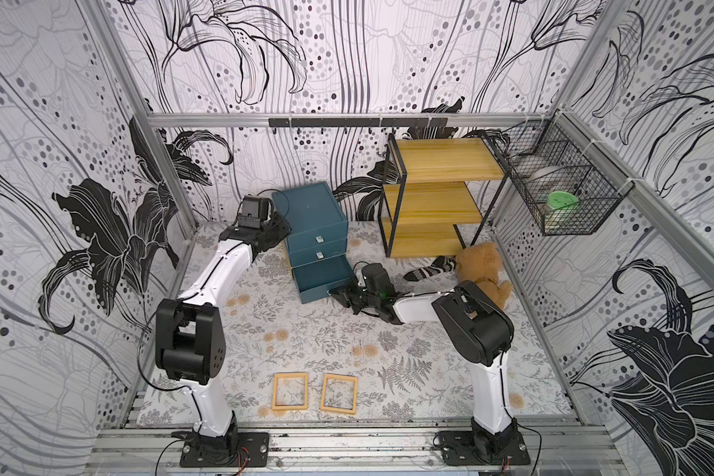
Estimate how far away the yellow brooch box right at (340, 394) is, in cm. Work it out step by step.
True size ≈ 9.3 cm
Opposite edges: (322, 394), (357, 394)
Size in pixels = 357 − 322 = 35 px
Focal length ≈ 320 px
Distance from the camera = focal length × true size ÷ size in pixels = 320 × 9.3 ÷ 35 = 85.0 cm
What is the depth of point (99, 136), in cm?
76.8
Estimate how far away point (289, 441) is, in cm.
77.3
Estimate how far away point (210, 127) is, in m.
0.97
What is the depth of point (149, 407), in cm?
82.2
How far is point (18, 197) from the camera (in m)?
0.57
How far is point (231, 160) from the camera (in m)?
1.07
